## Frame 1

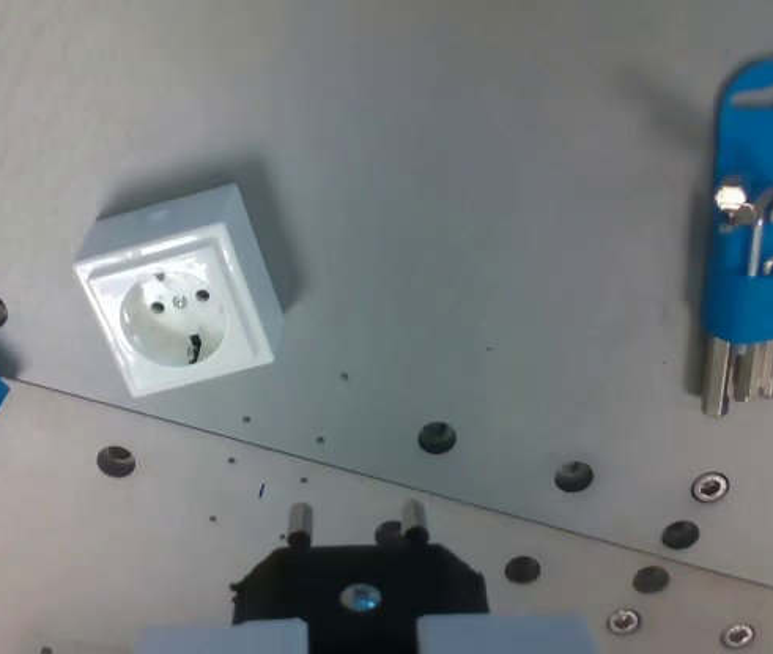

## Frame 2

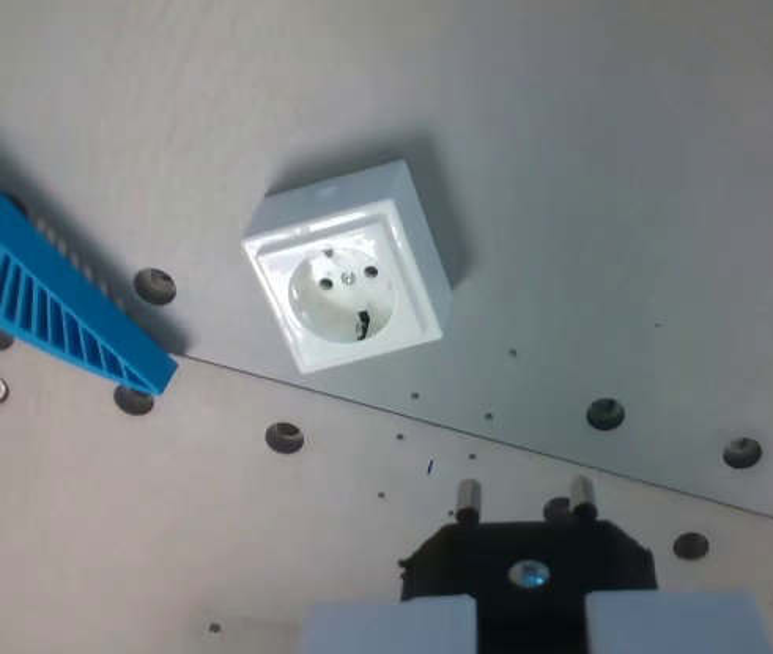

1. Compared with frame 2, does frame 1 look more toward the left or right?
Right.
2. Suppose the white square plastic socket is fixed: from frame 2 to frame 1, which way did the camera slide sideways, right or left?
Right.
